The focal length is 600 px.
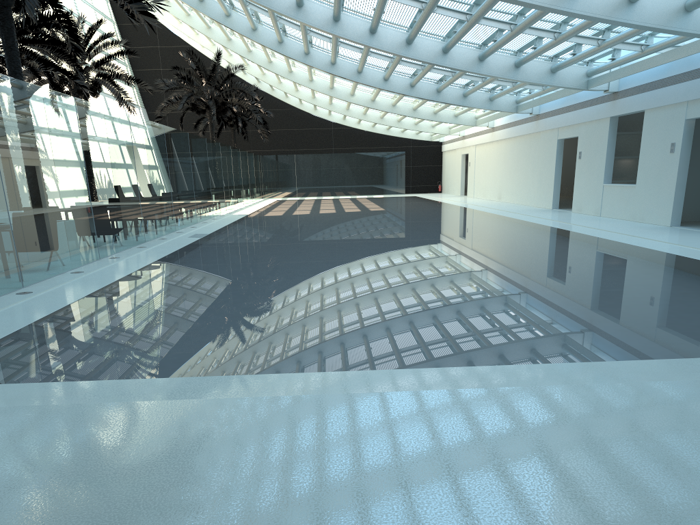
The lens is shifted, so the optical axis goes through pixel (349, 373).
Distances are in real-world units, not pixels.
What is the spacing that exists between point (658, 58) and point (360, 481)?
13.4 m

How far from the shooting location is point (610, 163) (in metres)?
16.6

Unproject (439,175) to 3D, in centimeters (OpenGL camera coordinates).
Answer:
(602, 1327, -3992)

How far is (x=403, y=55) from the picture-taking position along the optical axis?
15.2 m

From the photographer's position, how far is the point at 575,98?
18328 millimetres

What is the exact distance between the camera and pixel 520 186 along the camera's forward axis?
24.0 m

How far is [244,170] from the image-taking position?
2999cm

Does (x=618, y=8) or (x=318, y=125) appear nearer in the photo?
(x=618, y=8)

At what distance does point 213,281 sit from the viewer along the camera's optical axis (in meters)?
8.32

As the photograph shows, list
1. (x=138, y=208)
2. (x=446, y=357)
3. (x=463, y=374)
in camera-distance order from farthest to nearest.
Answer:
(x=138, y=208), (x=446, y=357), (x=463, y=374)

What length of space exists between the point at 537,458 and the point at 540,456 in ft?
0.07

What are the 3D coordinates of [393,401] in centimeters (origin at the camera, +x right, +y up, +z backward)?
(26, -17, -362)

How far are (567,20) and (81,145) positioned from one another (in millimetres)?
9964

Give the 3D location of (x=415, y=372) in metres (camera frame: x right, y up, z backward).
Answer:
(0.47, 0.01, -4.26)

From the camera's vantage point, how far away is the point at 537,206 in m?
22.0

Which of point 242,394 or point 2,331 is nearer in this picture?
point 242,394

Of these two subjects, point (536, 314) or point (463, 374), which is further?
point (536, 314)

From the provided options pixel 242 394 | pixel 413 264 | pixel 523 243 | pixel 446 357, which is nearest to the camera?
pixel 242 394

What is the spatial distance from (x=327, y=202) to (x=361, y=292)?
2665 cm

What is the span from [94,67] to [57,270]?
1522 cm

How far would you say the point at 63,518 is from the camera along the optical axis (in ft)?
8.05

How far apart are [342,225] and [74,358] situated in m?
12.8

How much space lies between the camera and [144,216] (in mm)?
13295
